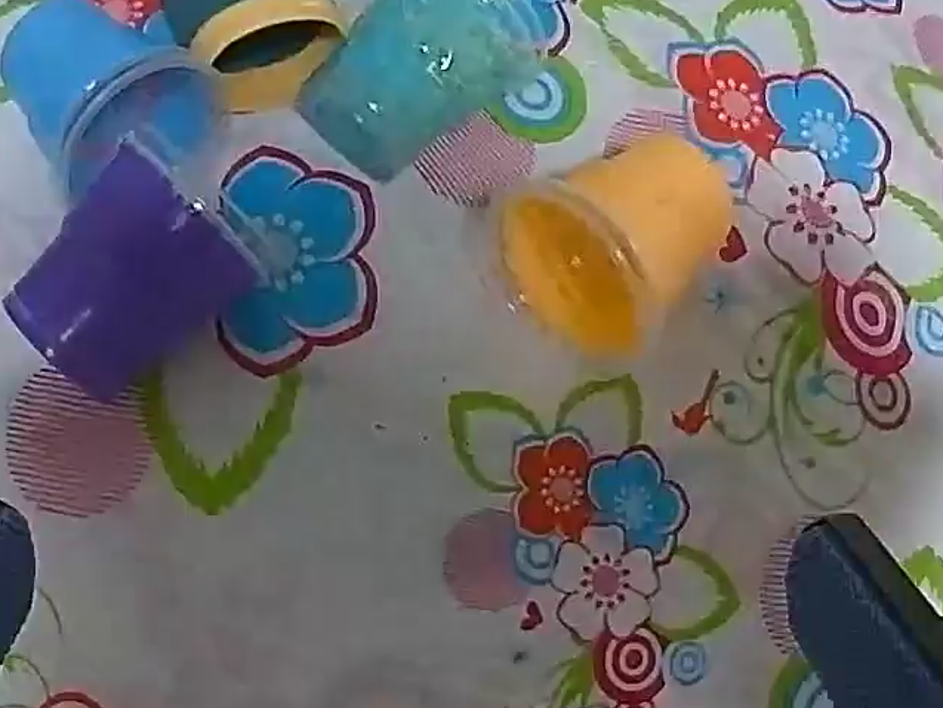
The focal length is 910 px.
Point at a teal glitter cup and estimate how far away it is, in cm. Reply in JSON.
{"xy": [440, 43], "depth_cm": 34.1}
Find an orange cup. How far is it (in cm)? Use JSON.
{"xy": [629, 205], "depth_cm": 30.9}
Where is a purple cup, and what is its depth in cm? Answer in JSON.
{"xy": [144, 264], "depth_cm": 29.0}
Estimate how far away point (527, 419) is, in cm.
33.9
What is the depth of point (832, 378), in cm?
35.8
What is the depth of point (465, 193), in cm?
38.1
